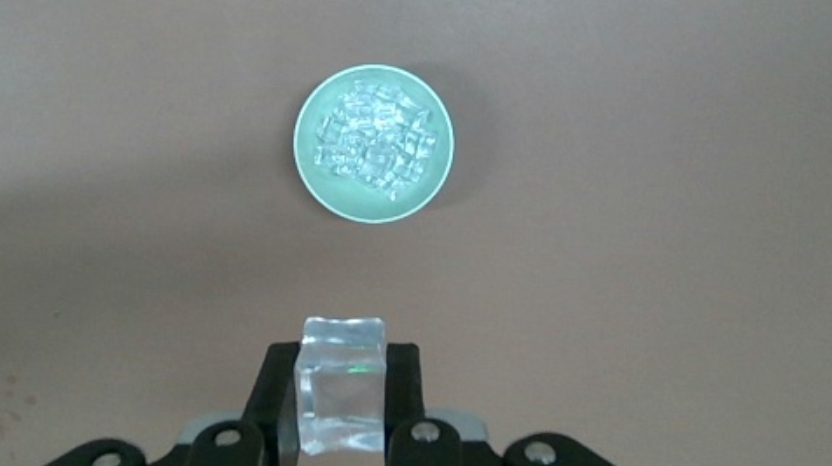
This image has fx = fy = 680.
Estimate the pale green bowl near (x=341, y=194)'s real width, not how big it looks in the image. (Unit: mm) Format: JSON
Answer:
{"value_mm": 136}
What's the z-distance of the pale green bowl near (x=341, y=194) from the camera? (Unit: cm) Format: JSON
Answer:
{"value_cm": 59.5}
